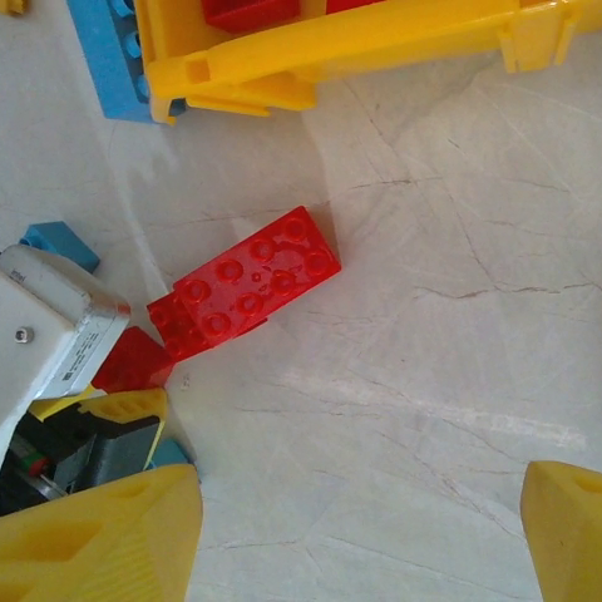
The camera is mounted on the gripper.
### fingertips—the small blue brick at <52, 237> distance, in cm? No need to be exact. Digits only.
23

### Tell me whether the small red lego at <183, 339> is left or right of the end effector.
left

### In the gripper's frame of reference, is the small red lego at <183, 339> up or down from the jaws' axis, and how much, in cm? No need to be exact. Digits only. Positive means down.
5

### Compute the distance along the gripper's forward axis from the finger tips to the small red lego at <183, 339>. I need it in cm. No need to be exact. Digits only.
13

